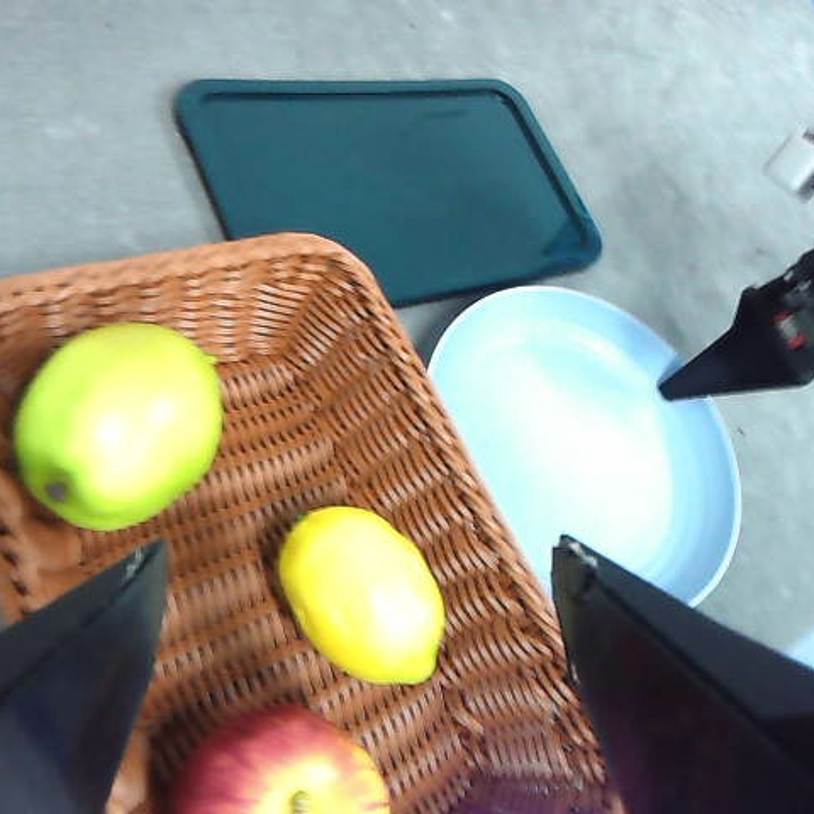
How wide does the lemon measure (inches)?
2.3 inches
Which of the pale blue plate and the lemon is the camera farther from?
the pale blue plate
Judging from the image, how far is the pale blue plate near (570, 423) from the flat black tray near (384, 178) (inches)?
7.6 inches
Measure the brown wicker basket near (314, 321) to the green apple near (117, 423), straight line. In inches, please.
5.4 inches
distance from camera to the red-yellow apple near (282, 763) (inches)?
10.7 inches
